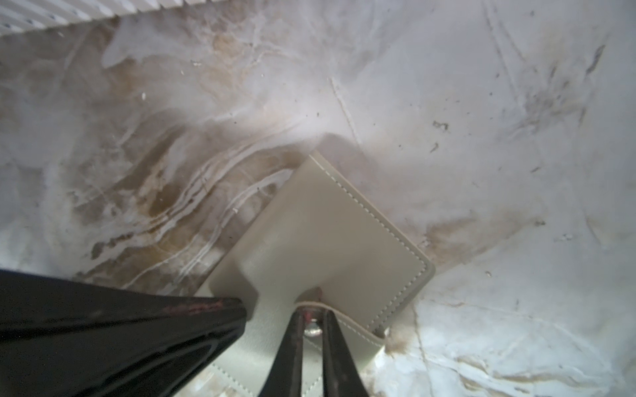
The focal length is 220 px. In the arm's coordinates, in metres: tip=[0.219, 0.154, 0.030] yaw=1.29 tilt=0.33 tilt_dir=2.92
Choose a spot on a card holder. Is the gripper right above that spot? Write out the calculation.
Card holder: pixel (327, 240)
Spot straight below the gripper: (314, 324)
Error right in the picture ≈ 0.005 m
Error up in the picture ≈ 0.033 m
Picture right, in the arm's axes = (cos(yaw), sin(yaw)) = (cos(1.29), sin(1.29)) = (0.277, 0.961)
Picture up, in the arm's axes = (-sin(yaw), cos(yaw)) = (-0.961, 0.277)
Move = error right × picture right + error up × picture up = 0.005 × (0.277, 0.961) + 0.033 × (-0.961, 0.277) = (-0.030, 0.014) m
New position = tip + move = (0.219, 0.154) + (-0.030, 0.014) = (0.189, 0.168) m
Length of the move = √((-0.030)² + 0.014²) = 0.033 m
Lined up (within 0.02 m)? 0.033 ≥ 0.02, so no
